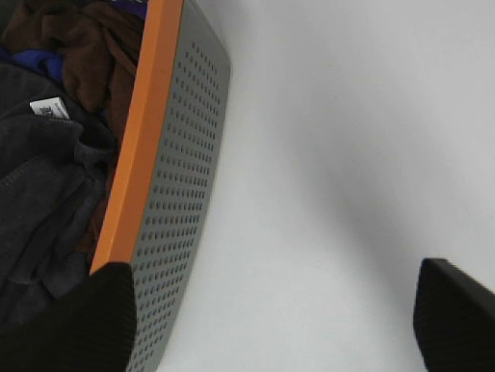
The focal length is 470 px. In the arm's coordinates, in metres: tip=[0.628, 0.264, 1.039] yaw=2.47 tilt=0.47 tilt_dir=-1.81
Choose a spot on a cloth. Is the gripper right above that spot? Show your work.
Cloth: pixel (96, 37)
Going straight down, the gripper lands at: (337, 229)
Gap right in the image: about -0.194 m
Gap up in the image: about 0.156 m
Image right, in the arm's axes = (cos(yaw), sin(yaw)) = (cos(2.47), sin(2.47)) = (-0.783, 0.622)
Image up, in the arm's axes = (-sin(yaw), cos(yaw)) = (-0.622, -0.783)
Move = gap right * image right + gap up * image up = -0.194 * (-0.783, 0.622) + 0.156 * (-0.622, -0.783) = (0.055, -0.243) m
Target = tip + move = (0.628, 0.264) + (0.055, -0.243) = (0.683, 0.021) m
Length of the move = sqrt(0.055^2 + (-0.243)^2) = 0.249 m
Lined up (within 0.02 m)? 0.249 >= 0.02, so no
